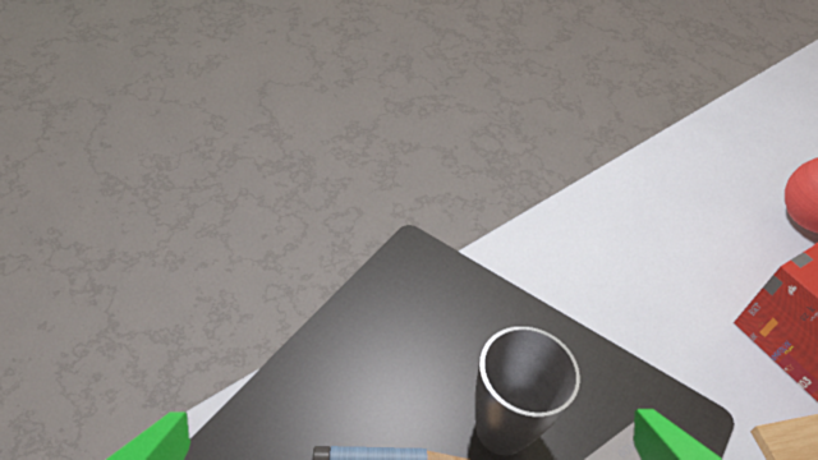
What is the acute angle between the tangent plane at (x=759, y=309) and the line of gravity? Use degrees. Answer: ~0 deg
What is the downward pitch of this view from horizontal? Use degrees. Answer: ~49 deg
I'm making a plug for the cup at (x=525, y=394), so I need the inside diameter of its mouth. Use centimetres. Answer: ~5.0 cm
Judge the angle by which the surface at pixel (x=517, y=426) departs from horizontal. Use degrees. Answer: ~85 deg
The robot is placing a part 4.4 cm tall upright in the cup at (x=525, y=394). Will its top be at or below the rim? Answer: yep
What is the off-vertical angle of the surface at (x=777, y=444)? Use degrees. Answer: ~90 deg
